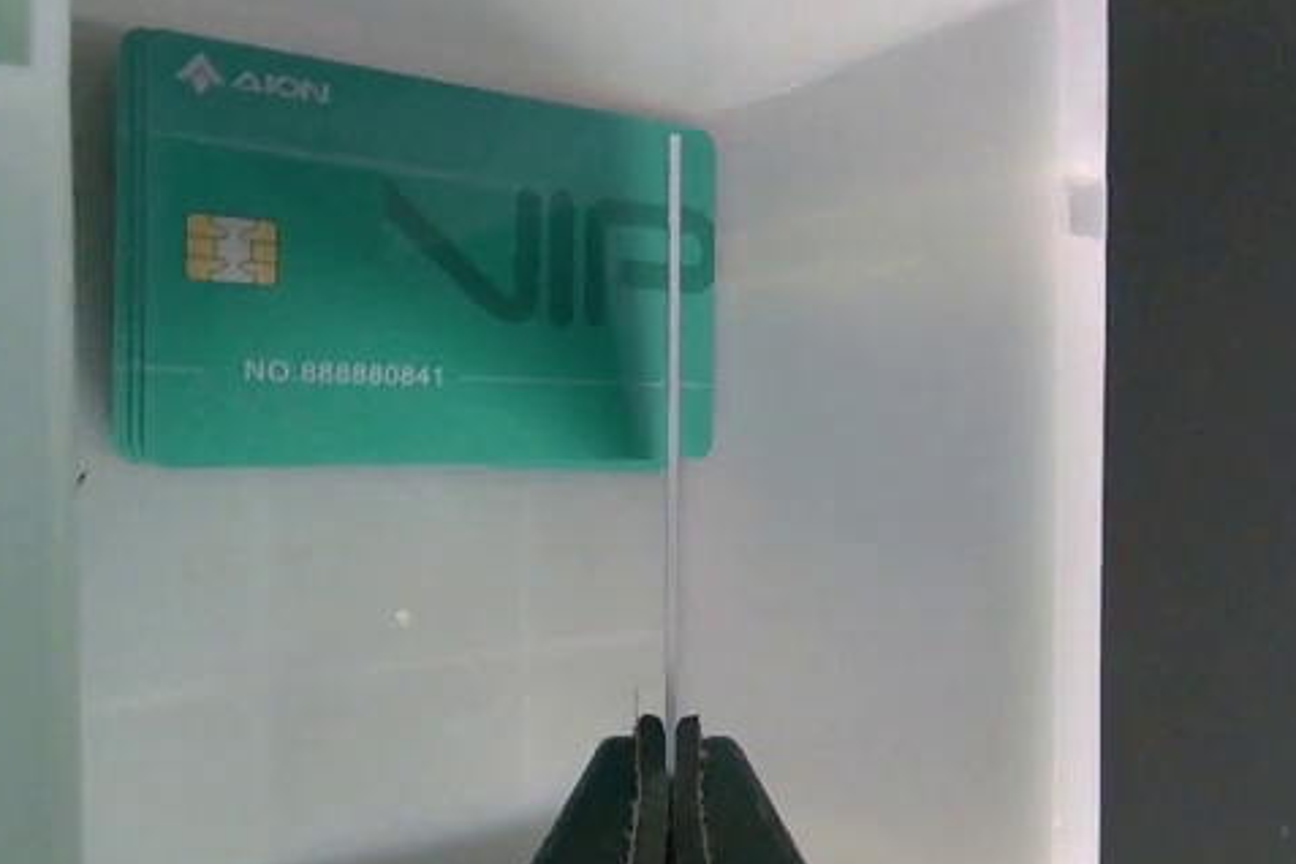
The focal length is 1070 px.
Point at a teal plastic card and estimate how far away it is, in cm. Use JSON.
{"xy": [379, 264], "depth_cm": 14.5}
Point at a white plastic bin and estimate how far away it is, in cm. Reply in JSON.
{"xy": [240, 737], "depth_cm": 14.6}
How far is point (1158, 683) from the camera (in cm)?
26.8
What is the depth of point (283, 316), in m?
0.138
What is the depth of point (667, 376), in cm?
17.2
